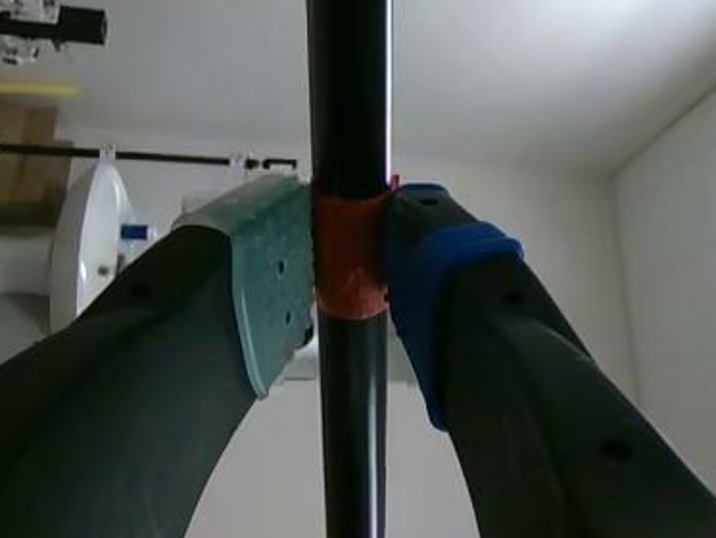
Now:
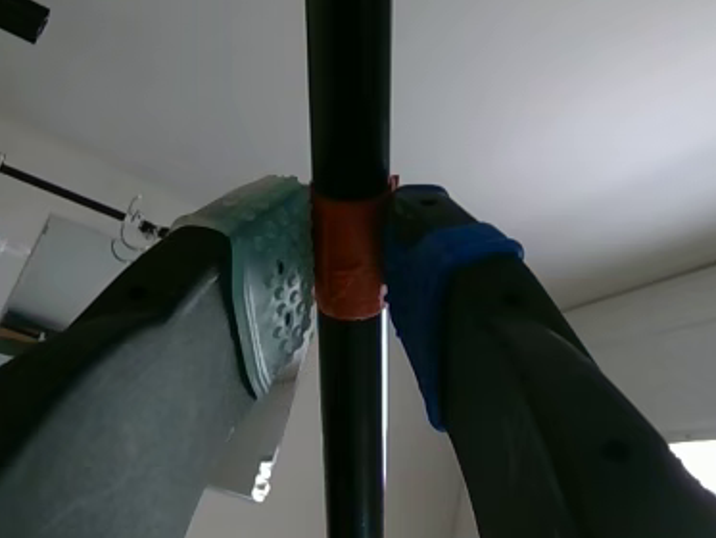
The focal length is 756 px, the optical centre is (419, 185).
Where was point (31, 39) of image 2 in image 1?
[100, 41]
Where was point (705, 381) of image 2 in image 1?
out of view
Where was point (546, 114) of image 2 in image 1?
out of view
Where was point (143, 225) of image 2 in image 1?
[247, 163]
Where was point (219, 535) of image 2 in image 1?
[422, 418]
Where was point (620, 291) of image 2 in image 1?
out of view
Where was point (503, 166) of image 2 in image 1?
[551, 0]
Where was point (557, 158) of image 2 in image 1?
out of view
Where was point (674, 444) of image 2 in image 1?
out of view
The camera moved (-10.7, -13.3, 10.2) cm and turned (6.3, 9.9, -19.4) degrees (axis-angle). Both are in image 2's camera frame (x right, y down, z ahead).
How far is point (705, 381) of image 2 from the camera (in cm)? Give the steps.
Same point in image 1: out of view, so can't triangulate
Depth by eye ≈ 197.5 cm
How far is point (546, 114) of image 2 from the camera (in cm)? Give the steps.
Same point in image 1: out of view, so can't triangulate
Depth by eye ≈ 170.5 cm
